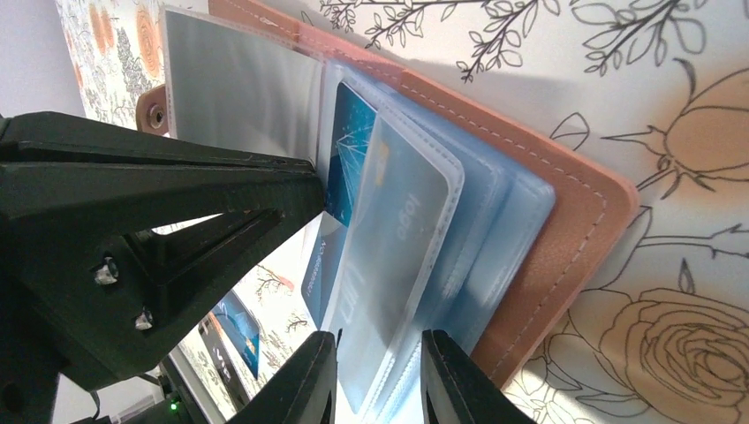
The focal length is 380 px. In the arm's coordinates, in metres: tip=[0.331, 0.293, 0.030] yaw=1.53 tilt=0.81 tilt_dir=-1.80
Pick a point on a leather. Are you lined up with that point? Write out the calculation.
Leather: pixel (596, 205)
Spot straight below the gripper: (395, 343)
Error right in the picture ≈ 0.037 m
Error up in the picture ≈ 0.042 m
Picture right, in the arm's axes = (cos(yaw), sin(yaw)) = (cos(1.53), sin(1.53)) = (0.041, 0.999)
Picture up, in the arm's axes = (-sin(yaw), cos(yaw)) = (-0.999, 0.041)
Move = error right * picture right + error up * picture up = 0.037 * (0.041, 0.999) + 0.042 * (-0.999, 0.041) = (-0.040, 0.039) m
New position = tip + move = (0.331, 0.293) + (-0.040, 0.039) = (0.291, 0.332) m
Length of the move = sqrt((-0.040)^2 + 0.039^2) = 0.056 m
Lined up (within 0.02 m)? 0.056 >= 0.02, so no
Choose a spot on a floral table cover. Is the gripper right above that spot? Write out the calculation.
Floral table cover: pixel (617, 74)
Spot straight below the gripper: (395, 343)
Error right in the picture ≈ 0.036 m
Error up in the picture ≈ 0.064 m
Picture right, in the arm's axes = (cos(yaw), sin(yaw)) = (cos(1.53), sin(1.53)) = (0.041, 0.999)
Picture up, in the arm's axes = (-sin(yaw), cos(yaw)) = (-0.999, 0.041)
Move = error right * picture right + error up * picture up = 0.036 * (0.041, 0.999) + 0.064 * (-0.999, 0.041) = (-0.062, 0.039) m
New position = tip + move = (0.331, 0.293) + (-0.062, 0.039) = (0.269, 0.332) m
Length of the move = sqrt((-0.062)^2 + 0.039^2) = 0.073 m
Lined up (within 0.02 m)? 0.073 >= 0.02, so no
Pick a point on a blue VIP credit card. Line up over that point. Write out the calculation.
Blue VIP credit card: pixel (354, 115)
Spot straight below the gripper: (395, 343)
Error right in the picture ≈ -0.020 m
Error up in the picture ≈ 0.056 m
Picture right, in the arm's axes = (cos(yaw), sin(yaw)) = (cos(1.53), sin(1.53)) = (0.041, 0.999)
Picture up, in the arm's axes = (-sin(yaw), cos(yaw)) = (-0.999, 0.041)
Move = error right * picture right + error up * picture up = -0.020 * (0.041, 0.999) + 0.056 * (-0.999, 0.041) = (-0.057, -0.018) m
New position = tip + move = (0.331, 0.293) + (-0.057, -0.018) = (0.274, 0.275) m
Length of the move = sqrt((-0.057)^2 + (-0.018)^2) = 0.060 m
Already lined up (within 0.02 m)? 0.060 >= 0.02, so no
